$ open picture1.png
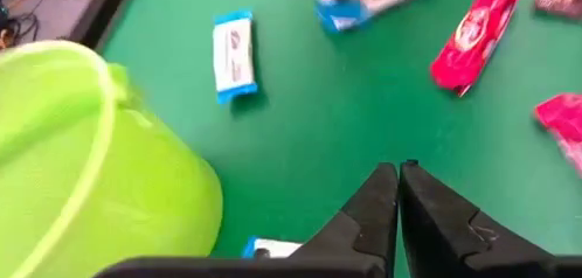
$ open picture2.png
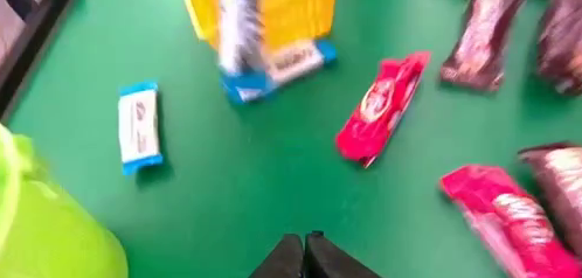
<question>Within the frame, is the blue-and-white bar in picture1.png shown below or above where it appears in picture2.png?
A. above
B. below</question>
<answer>A</answer>
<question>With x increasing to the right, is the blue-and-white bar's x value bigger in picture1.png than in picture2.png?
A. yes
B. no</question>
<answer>A</answer>
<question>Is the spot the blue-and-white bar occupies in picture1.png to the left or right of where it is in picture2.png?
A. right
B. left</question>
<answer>A</answer>
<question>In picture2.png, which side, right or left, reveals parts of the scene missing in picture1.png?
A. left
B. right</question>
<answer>B</answer>
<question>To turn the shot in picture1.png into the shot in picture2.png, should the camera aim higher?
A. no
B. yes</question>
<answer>B</answer>
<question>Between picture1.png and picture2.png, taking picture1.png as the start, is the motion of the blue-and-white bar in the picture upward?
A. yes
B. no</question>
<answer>B</answer>
